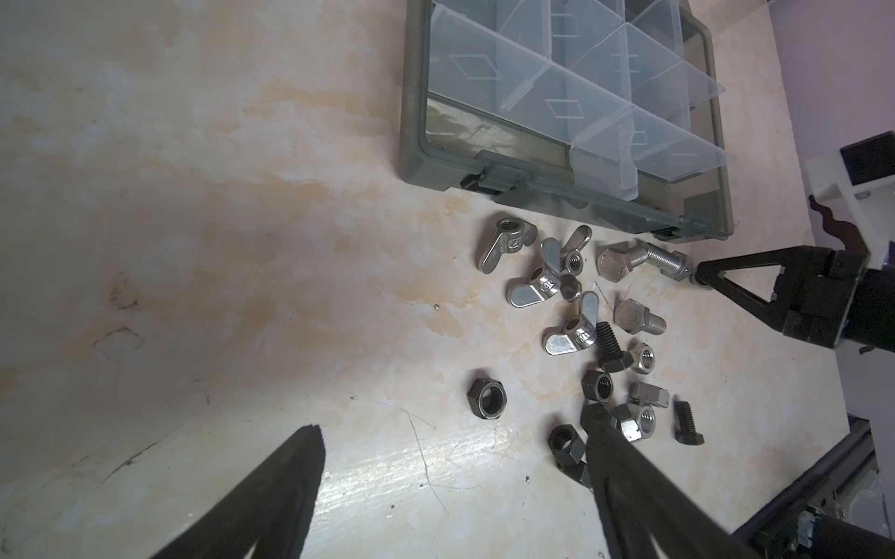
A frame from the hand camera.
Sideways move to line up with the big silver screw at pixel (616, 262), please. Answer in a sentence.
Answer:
Compared with the fingertips, the big silver screw at pixel (616, 262) sits off to the side by 131 millimetres to the right.
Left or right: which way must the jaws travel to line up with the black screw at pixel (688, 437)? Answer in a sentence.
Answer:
To reach the black screw at pixel (688, 437), the hand has to go right.
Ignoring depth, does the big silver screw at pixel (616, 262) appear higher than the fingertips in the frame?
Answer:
Yes.
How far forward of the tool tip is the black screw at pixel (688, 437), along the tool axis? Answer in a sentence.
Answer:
The approach-axis offset between the TCP and the black screw at pixel (688, 437) is 118 millimetres.
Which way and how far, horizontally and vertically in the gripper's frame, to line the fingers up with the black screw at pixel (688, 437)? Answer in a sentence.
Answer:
The sideways and vertical offset from the gripper's axis to the black screw at pixel (688, 437) is 208 millimetres to the right and 157 millimetres down.
